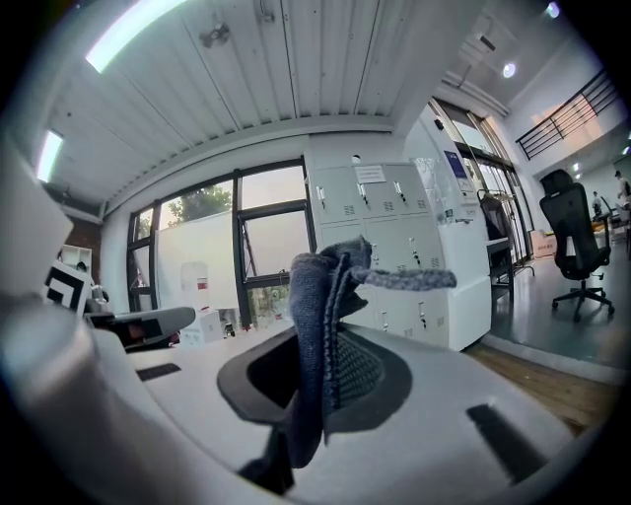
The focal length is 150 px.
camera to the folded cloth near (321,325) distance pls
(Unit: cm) 8.3cm.
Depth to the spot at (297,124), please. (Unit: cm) 146.3cm.
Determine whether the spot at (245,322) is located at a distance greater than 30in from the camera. Yes.
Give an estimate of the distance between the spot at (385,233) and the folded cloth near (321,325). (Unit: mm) 1006mm.
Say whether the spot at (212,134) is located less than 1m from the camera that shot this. No.
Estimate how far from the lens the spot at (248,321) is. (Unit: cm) 157.6cm.
